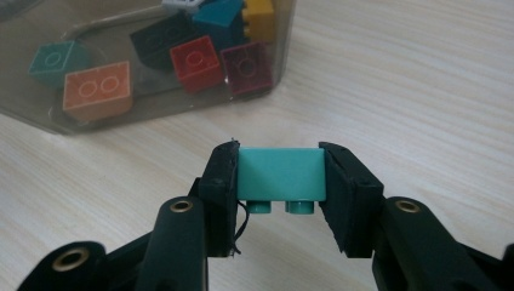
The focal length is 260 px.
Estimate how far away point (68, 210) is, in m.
0.185
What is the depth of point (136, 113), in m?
0.210
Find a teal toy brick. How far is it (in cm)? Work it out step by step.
Location: (280, 172)
Opposite edges: (281, 148), (281, 200)
Size in pixels = 200 - 148 = 52 px
Physical size ~ 1.8 cm
Distance = focal length * physical size / size in pixels = 260 * 1.8 / 52 = 9.0 cm
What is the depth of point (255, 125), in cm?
19.9
